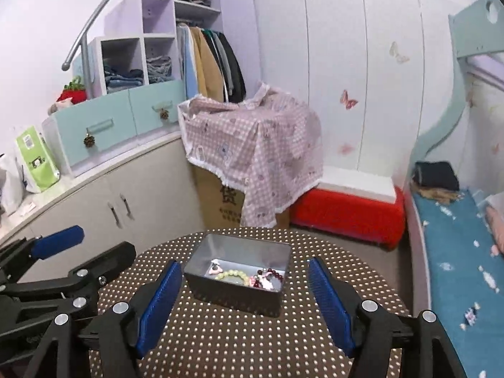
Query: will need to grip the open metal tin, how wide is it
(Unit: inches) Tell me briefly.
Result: Maybe 6.3 inches.
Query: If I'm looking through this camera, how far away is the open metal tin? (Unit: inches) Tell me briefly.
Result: Close to 11.7 inches.
